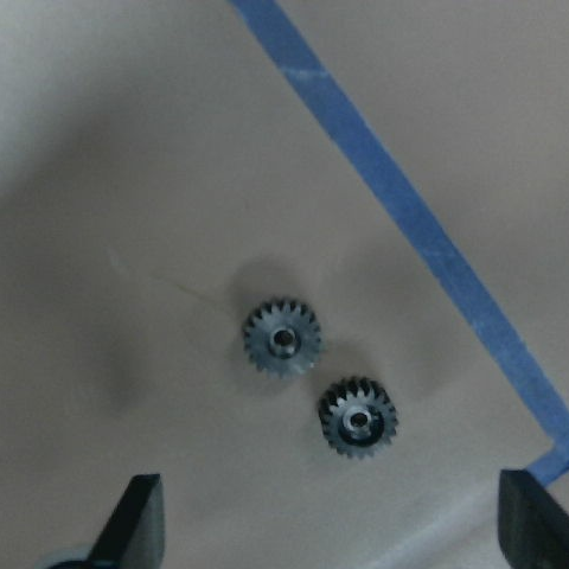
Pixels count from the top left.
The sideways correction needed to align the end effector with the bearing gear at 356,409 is 0.8 cm right.
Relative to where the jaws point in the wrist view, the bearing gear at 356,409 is 2.2 cm up.
